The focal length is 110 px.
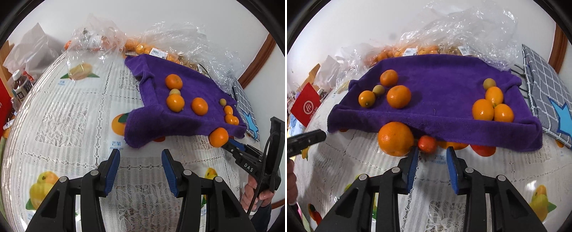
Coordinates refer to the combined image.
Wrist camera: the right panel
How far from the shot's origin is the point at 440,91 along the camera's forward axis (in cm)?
19.4

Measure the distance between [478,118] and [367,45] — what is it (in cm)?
43.5

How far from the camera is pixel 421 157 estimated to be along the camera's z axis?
129 millimetres

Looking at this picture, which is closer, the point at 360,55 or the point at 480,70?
the point at 480,70

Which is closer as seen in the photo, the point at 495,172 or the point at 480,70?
the point at 495,172

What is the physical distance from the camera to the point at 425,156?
0.129m

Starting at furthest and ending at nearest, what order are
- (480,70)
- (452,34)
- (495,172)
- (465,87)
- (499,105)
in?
1. (452,34)
2. (480,70)
3. (465,87)
4. (499,105)
5. (495,172)

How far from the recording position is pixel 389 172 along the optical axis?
7.2 cm

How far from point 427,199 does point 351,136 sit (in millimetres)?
157

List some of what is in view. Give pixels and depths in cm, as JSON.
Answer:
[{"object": "large orange", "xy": [395, 138], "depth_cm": 10.8}, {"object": "small red-orange fruit", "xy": [427, 144], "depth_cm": 11.7}, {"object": "purple towel", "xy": [438, 80], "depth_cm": 21.6}]

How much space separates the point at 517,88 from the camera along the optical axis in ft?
0.478

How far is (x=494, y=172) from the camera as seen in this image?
0.106 metres

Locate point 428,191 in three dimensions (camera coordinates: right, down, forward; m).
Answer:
(-0.004, 0.077, 0.103)

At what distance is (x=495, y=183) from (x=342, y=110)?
8.81 inches

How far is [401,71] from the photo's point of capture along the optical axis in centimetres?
25.8

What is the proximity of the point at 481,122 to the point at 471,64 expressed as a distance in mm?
192

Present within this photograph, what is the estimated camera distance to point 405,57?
254mm

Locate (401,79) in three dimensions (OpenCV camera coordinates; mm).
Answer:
(-68, -94, 231)
